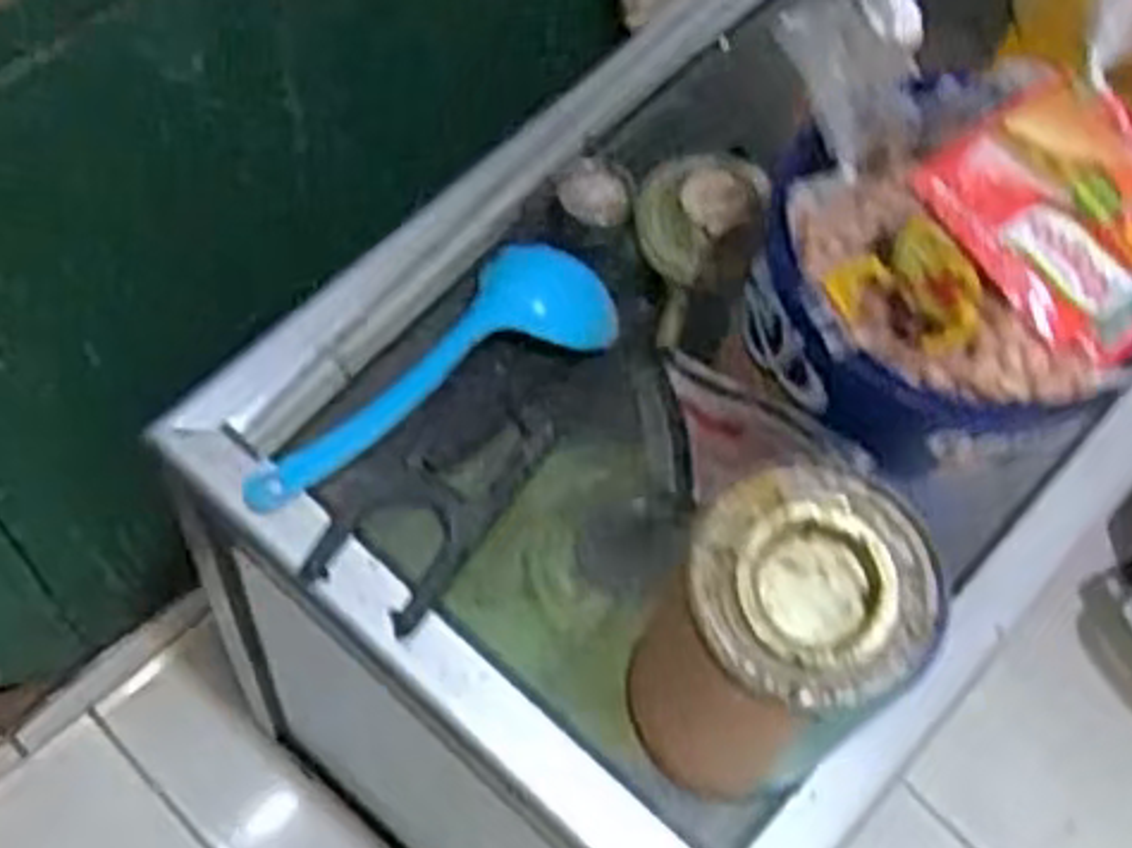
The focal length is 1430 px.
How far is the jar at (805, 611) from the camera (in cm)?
52.2
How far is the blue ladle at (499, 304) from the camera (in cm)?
62.2
